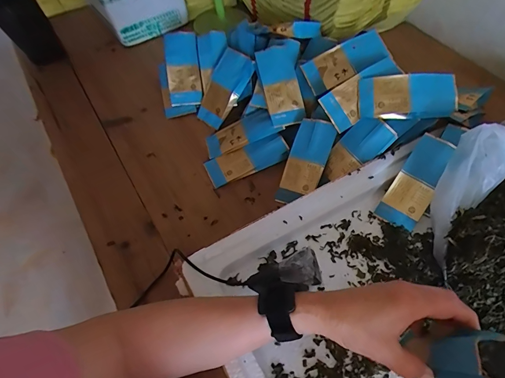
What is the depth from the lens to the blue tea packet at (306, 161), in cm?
47.8
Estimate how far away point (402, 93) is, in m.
0.433
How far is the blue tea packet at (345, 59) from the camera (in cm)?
49.9
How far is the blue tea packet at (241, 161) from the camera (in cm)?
51.0
